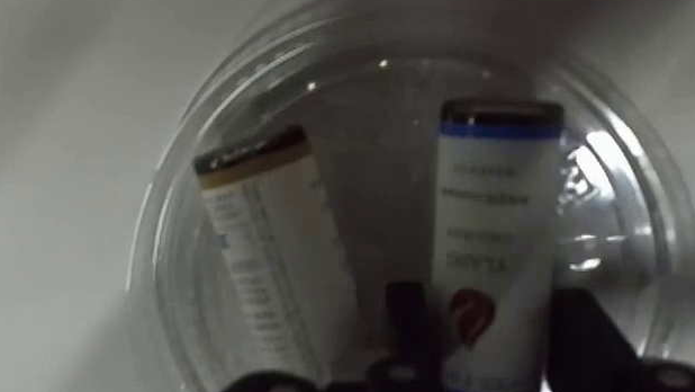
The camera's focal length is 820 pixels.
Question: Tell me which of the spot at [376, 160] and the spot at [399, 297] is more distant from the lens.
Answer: the spot at [376, 160]

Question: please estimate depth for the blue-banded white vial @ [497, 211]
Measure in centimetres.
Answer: 15cm

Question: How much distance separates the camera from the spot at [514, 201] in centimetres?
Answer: 15cm

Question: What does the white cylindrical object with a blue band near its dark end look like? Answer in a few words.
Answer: A small labelled vial or tube

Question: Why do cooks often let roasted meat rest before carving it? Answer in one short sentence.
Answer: Resting helps the meat keep more of its juices when it is cut.

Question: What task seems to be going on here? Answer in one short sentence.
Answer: A gripper seems to be putting items into a container or taking them out.

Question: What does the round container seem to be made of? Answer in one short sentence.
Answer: It seems to be made of clear plastic or glass.

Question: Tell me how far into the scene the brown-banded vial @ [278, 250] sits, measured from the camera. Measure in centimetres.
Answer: 16cm

